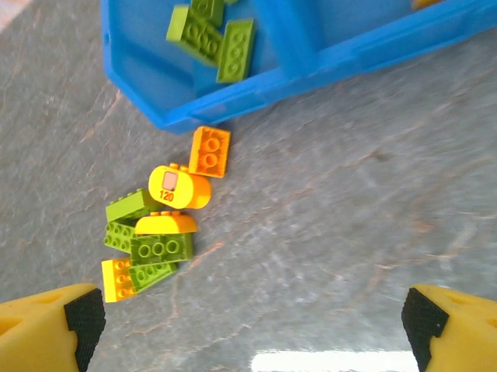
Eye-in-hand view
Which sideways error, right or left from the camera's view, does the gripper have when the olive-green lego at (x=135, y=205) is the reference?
Right.

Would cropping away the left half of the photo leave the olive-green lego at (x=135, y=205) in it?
No.

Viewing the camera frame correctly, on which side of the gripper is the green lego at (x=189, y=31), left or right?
Left.

